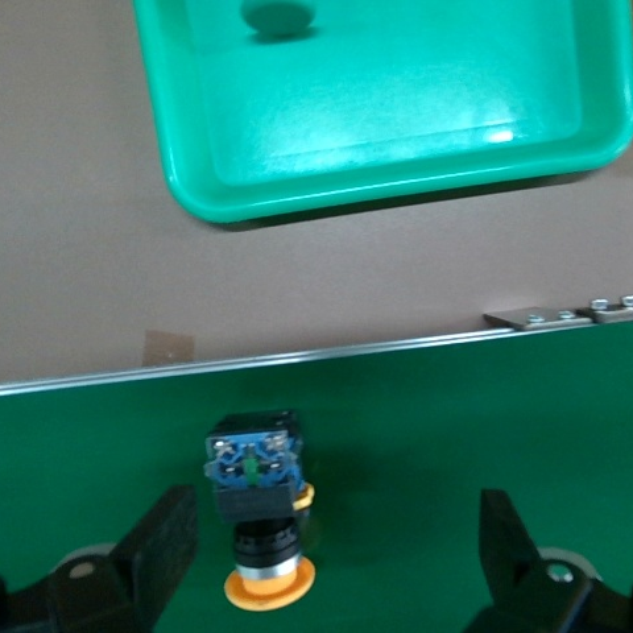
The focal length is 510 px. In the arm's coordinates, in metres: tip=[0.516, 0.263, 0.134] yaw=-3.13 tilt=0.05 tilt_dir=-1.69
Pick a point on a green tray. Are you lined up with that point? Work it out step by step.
Green tray: pixel (401, 98)
Spot straight below the gripper: (350, 438)
Offset right in the image ≈ 0.029 m
Offset up in the image ≈ 0.175 m
Image right, in the arm's axes = (cos(yaw), sin(yaw)) = (cos(-3.13), sin(-3.13)) = (-1.000, -0.012)
Image up, in the arm's axes = (-sin(yaw), cos(yaw)) = (0.012, -1.000)
Move = offset right × image right + offset up × image up = 0.029 × (-1.000, -0.012) + 0.175 × (0.012, -1.000) = (-0.027, -0.175) m
Target = tip + move = (0.516, 0.263) + (-0.027, -0.175) = (0.489, 0.088) m
Distance to move = √((-0.027)² + (-0.175)²) = 0.177 m
Lined up (within 0.02 m)? 0.177 ≥ 0.02, so no
